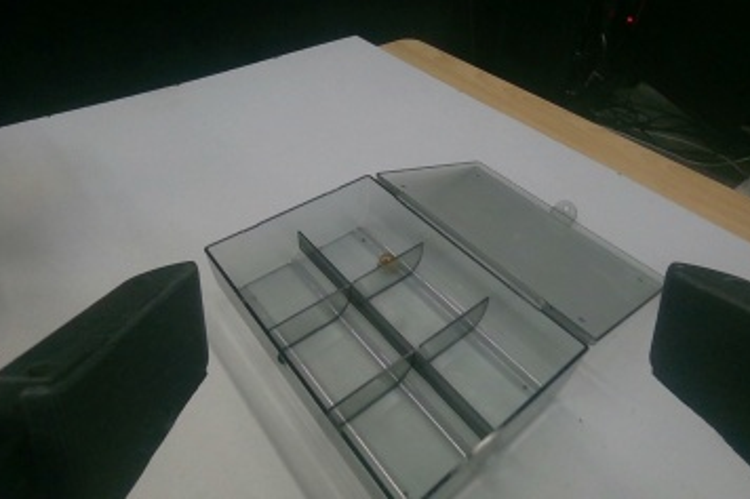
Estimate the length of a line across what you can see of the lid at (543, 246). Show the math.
Physical size ~ 19.2 cm
Edge pixels: (441, 167), (629, 313)
Apparent size = sqrt((629 - 441)**2 + (313 - 167)**2) = 238 px
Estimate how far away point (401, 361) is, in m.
0.244
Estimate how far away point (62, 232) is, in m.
0.341
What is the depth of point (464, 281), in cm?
28.7
